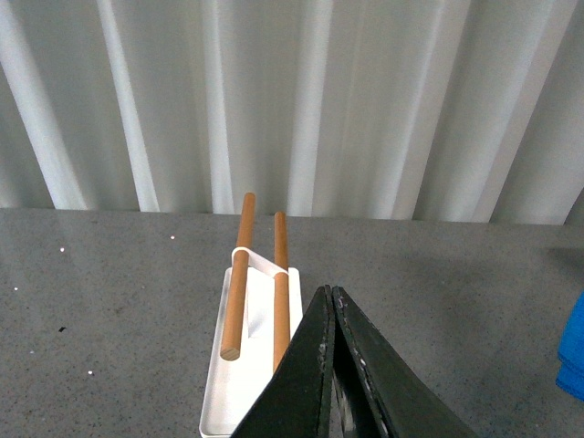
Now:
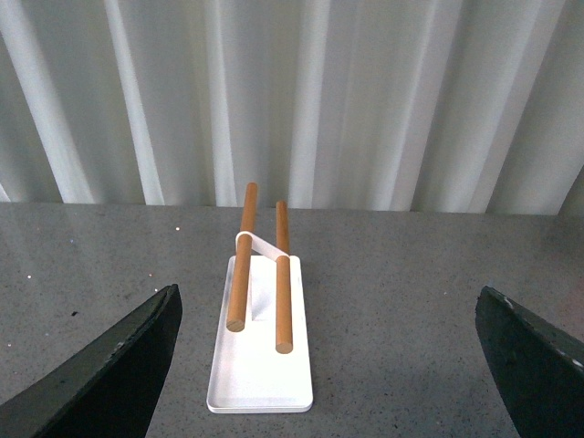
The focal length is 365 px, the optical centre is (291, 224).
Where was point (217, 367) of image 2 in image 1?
[211, 390]
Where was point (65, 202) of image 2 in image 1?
[56, 208]
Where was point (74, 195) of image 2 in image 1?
[66, 201]
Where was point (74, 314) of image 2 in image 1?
[61, 330]
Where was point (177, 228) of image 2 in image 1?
[172, 237]
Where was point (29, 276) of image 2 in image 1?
[16, 288]
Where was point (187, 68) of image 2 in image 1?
[183, 72]
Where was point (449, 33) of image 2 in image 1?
[455, 38]
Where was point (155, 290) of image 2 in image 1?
[148, 304]
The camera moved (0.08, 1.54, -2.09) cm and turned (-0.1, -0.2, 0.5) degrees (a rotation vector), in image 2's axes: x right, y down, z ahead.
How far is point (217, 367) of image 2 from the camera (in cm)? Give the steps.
Match in image 1: (211, 390)
Lens distortion: small
Without the rotation = (211, 390) rotated by (0.1, 0.2, -0.5) degrees = (214, 390)
Shift in y = 390 - 367 = 23 px
Pixels from centre = 390 - 224 = 166 px
Depth = (focal length × move down - pixels from centre × move ahead) / shift = (365 × 1.54 - 166 × (-2.09)) / 23 = (562.1 - (-346.94)) / 23 = 909.04 / 23 = 39.5 cm
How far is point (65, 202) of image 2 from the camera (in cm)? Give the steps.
Match in image 1: (56, 208)
Lens distortion: small
Without the rotation = (56, 208) rotated by (0.1, 0.2, -0.5) degrees = (58, 209)
Shift in x = 58 - 65 = -7 px, too small to triangulate
Estimated depth ≈ 71.7 cm
